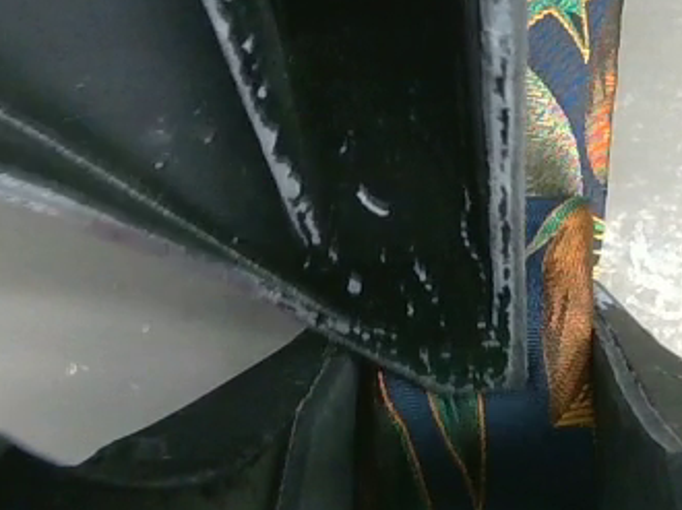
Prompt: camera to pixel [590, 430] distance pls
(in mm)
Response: 112 millimeters

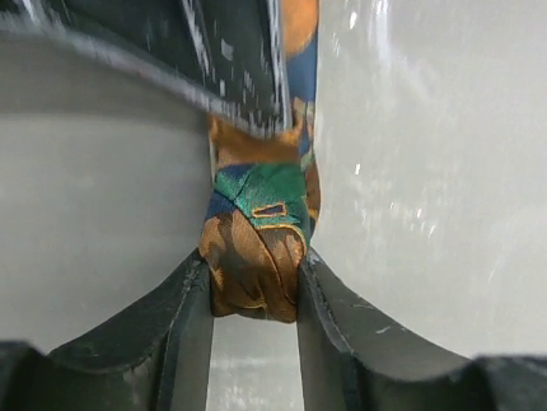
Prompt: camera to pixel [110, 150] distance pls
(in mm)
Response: 177 millimeters

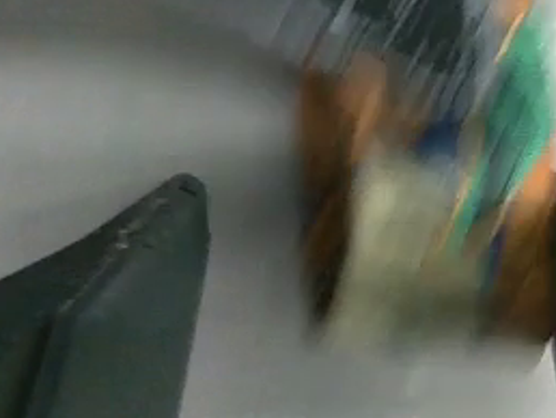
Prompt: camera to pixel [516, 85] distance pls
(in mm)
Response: 119 millimeters

